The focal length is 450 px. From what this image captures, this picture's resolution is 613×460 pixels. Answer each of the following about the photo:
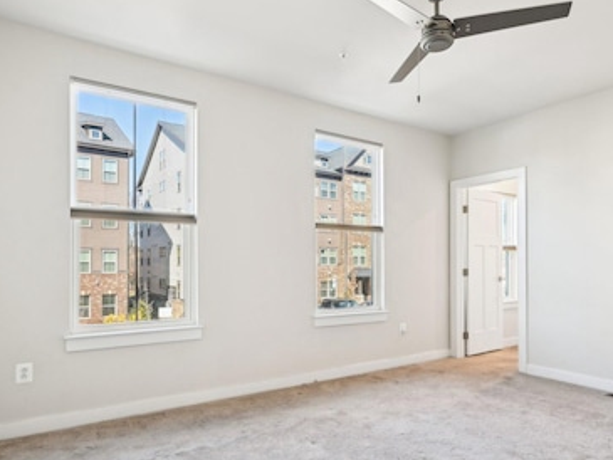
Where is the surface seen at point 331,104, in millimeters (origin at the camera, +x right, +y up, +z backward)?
(258, 1251, -4664)

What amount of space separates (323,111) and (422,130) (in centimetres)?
145

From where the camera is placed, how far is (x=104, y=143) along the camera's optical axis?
3.52m

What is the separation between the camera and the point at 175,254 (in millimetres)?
3776

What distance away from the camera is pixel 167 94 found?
373cm

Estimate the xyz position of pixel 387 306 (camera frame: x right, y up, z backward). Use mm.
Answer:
(890, -849, -4947)

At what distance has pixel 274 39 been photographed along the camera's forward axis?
3.35 m

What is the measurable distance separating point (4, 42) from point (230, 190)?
1.82 metres

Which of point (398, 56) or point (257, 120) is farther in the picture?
point (257, 120)

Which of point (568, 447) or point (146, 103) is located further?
point (146, 103)

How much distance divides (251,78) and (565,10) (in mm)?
2497

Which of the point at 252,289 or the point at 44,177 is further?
the point at 252,289

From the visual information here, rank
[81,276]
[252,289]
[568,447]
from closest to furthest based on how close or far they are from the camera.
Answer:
[568,447], [81,276], [252,289]

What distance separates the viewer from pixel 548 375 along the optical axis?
446 cm

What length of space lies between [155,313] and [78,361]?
651 mm

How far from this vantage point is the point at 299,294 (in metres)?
4.32

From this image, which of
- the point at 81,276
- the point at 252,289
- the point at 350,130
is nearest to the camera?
the point at 81,276

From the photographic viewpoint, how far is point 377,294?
16.3 feet

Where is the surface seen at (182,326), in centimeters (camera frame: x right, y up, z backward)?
(-99, -78, -363)

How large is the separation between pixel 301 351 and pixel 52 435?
2.10 metres

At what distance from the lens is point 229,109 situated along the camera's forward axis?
13.2ft

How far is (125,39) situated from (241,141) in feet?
3.81

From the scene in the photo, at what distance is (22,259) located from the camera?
3.08 meters
